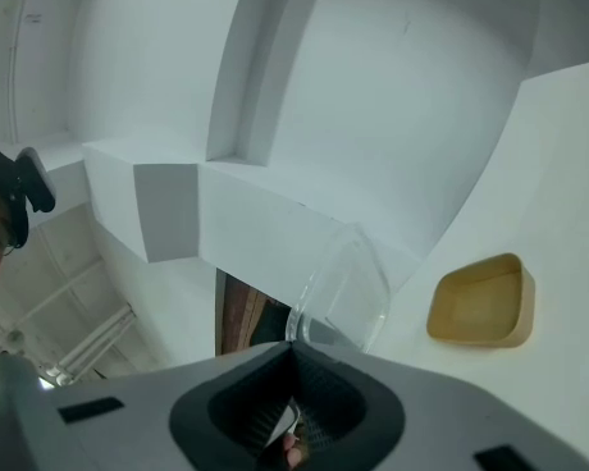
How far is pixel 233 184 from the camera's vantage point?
1.841 feet

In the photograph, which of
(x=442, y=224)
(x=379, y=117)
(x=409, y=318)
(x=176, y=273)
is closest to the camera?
(x=409, y=318)

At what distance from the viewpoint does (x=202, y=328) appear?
1216 mm

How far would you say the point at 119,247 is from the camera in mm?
1297

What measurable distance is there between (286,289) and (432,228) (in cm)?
54.9

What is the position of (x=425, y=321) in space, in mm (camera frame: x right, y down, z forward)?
(266, 171, 325)

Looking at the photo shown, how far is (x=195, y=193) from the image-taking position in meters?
0.621

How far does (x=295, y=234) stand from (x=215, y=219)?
0.294m

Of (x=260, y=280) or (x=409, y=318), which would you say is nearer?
(x=409, y=318)

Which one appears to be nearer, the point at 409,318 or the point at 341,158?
the point at 409,318

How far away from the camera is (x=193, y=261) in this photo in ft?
2.984

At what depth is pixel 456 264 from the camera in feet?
1.034

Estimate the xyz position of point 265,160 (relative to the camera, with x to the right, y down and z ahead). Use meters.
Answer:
(-0.105, -0.277, 0.687)

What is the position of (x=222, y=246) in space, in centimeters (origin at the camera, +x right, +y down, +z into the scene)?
(-27.0, 3.9, 69.5)

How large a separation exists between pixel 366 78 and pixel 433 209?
1.475ft

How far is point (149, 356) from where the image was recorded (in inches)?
99.19

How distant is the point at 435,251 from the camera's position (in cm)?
40.8

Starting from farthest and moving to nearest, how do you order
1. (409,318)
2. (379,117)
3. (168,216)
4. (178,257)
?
(178,257)
(168,216)
(379,117)
(409,318)

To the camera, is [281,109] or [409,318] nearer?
[409,318]

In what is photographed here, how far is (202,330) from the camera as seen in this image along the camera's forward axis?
124.0 centimetres

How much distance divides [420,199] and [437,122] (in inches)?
9.42

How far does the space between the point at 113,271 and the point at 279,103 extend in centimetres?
239.6

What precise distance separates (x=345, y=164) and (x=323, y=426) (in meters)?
0.640
